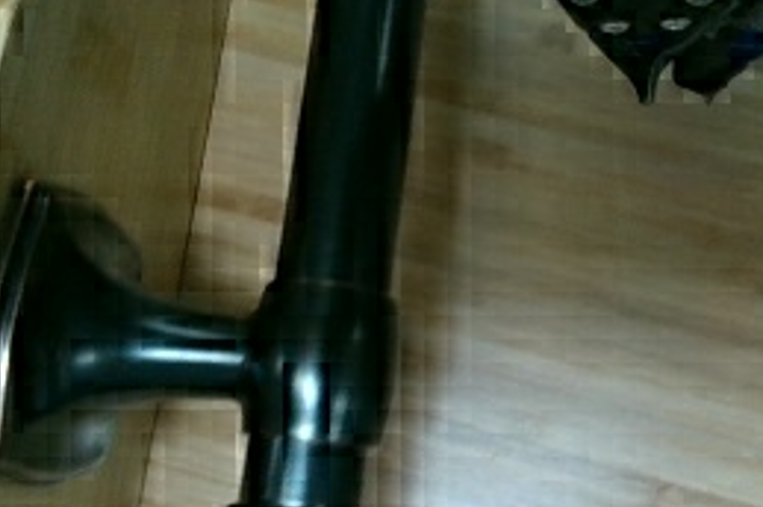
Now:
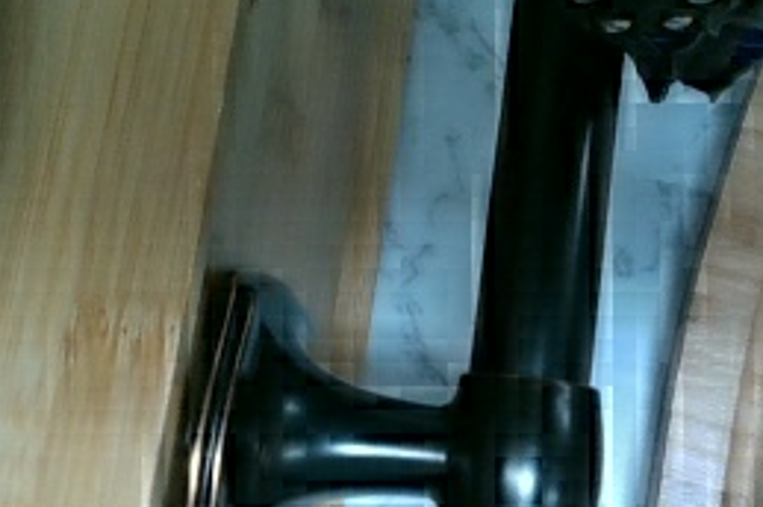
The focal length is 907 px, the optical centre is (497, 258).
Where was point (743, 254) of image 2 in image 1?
out of view
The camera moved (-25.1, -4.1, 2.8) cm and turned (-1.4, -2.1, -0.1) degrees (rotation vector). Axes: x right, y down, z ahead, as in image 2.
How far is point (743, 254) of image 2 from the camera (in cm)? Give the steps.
Same point in image 1: out of view, so can't triangulate
Estimated depth ≈ 21.7 cm
